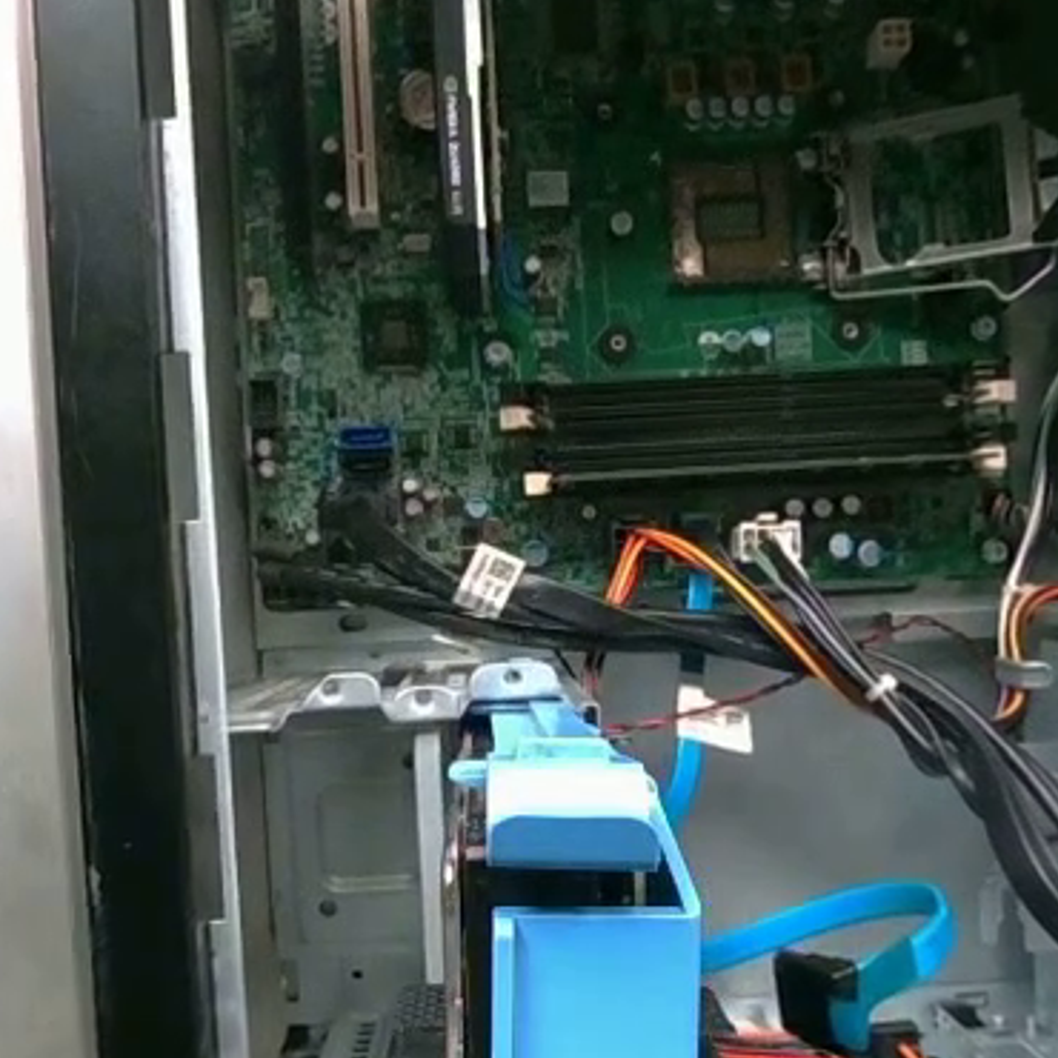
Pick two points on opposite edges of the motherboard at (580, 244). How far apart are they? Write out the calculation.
True span: about 24.9 cm
Edge pixels: (238, 244), (1050, 244)
Span in pixels = 1050 - 238 = 812 px
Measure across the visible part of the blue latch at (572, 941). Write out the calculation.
True span: about 2.0 cm
Edge pixels: (492, 949), (700, 929)
Span in pixels = sqrt((700 - 492)^2 + (949 - 929)^2) = 209 px
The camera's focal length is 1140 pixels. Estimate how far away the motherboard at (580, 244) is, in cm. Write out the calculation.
Depth = focal length * true span / span in pixels = 1140 * 24.9 / 812 = 35.0 cm
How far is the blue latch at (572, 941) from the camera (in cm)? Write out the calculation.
Depth = focal length * true span / span in pixels = 1140 * 2.0 / 209 = 10.9 cm
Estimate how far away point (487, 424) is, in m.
0.364
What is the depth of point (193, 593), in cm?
21.5
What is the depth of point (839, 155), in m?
0.358
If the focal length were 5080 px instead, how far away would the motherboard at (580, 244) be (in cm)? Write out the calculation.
Depth = focal length * true span / span in pixels = 5080 * 24.9 / 812 = 155.8 cm
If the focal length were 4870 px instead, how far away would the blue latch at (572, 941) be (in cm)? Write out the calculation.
Depth = focal length * true span / span in pixels = 4870 * 2.0 / 209 = 46.6 cm
